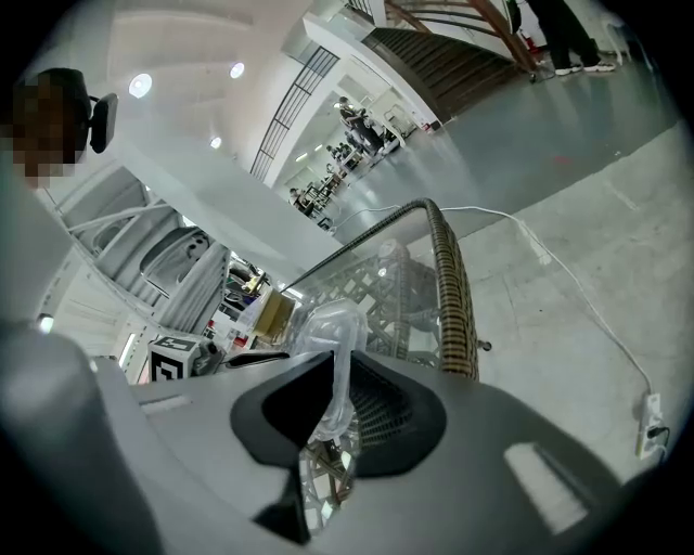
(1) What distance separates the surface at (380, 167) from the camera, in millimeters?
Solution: The surface at (380, 167) sits about 2156 millimetres away.
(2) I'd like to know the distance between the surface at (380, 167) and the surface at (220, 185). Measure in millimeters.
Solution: Roughly 2275 millimetres.
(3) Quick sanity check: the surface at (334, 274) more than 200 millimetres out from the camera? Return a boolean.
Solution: True
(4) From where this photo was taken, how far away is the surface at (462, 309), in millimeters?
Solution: Around 96 millimetres.
